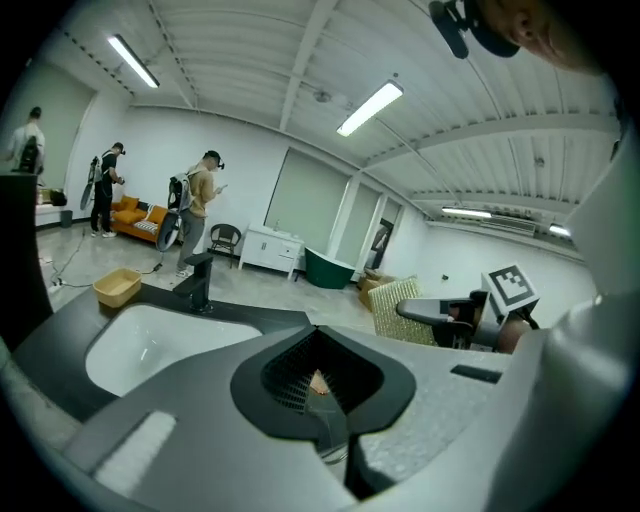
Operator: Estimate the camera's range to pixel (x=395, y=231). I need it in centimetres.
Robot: 423.0 centimetres
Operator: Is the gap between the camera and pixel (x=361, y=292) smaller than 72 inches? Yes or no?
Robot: no
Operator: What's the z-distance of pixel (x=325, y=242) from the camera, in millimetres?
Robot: 3669 millimetres
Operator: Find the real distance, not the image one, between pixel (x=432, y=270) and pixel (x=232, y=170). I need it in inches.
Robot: 241.3 inches
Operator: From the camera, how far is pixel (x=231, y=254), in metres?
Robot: 2.608 metres
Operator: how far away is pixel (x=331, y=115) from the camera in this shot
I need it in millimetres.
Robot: 1955 millimetres
